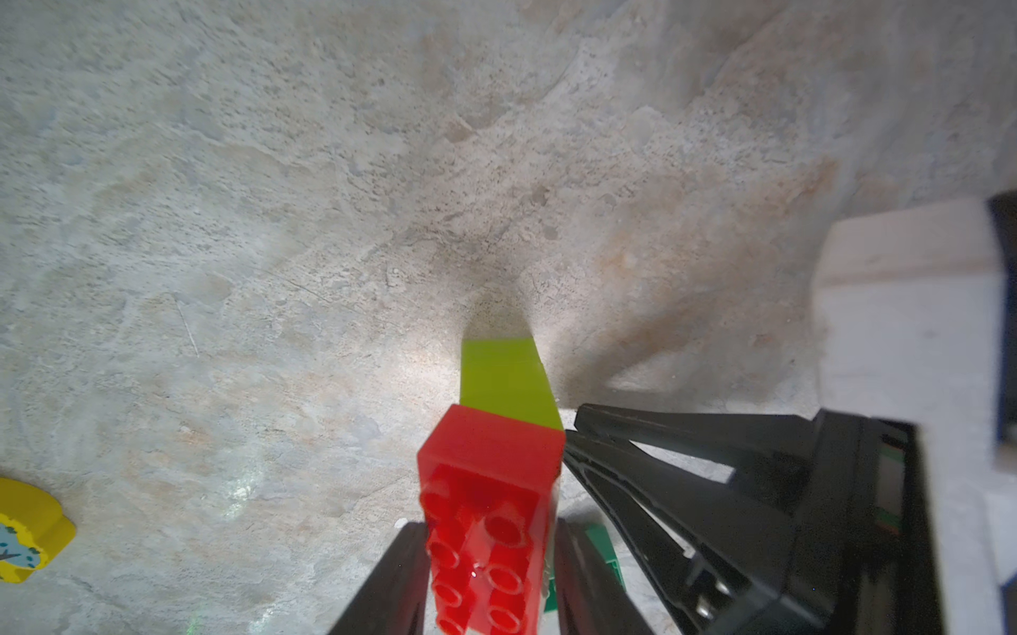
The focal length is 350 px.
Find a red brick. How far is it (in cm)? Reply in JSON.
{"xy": [490, 495], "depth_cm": 7.9}
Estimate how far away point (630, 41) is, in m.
0.108
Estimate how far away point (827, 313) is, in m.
0.060
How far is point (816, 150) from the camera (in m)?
0.123
